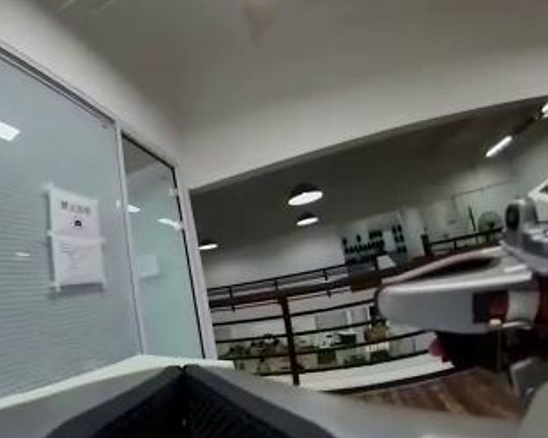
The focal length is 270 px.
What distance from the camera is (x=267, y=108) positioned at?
100.61 inches

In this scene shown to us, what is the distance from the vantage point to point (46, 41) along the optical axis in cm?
96.6

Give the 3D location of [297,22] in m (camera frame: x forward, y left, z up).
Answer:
(2.578, -0.383, 2.044)

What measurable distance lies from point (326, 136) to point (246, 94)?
0.91 meters

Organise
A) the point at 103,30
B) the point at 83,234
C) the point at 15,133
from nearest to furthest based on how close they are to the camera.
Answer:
the point at 15,133 < the point at 83,234 < the point at 103,30

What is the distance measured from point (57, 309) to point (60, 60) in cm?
140.7

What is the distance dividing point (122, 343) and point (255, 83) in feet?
8.51

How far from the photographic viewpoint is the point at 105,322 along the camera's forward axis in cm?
102.3

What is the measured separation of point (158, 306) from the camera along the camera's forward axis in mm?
1626

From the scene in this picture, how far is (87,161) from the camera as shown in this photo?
1160 millimetres

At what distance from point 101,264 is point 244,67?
246.2 centimetres

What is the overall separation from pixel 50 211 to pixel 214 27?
2405mm

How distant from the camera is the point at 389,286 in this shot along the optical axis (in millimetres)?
199

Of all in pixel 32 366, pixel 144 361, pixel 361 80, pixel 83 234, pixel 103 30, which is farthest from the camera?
pixel 361 80

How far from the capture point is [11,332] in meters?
0.54

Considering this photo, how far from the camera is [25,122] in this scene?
0.78m

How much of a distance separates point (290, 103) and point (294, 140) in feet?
1.26

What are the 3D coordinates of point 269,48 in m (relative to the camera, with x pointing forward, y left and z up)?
(2.618, -0.056, 1.770)

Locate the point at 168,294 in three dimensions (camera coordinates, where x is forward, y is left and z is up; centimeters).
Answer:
(181.2, 75.6, -56.8)

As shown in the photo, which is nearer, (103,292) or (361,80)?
(103,292)

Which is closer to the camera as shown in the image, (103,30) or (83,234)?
(83,234)

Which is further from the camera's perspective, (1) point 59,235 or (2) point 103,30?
(2) point 103,30

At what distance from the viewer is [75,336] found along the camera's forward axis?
0.82 meters
